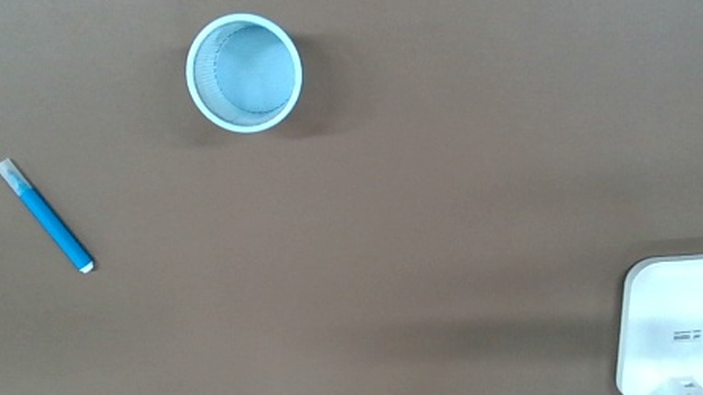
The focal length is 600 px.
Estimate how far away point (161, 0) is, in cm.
54.0
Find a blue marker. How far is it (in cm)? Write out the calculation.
Location: (6, 168)
Opposite edges: (1, 161), (90, 270)
Size in pixels = √((90 - 1)² + (270 - 161)²) = 141 px
Actual size ≈ 13.5 cm
Depth = focal length × actual size / size in pixels = 600 × 13.5 / 141 = 57.4 cm
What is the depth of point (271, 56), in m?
0.55
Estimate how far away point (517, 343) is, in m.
0.65
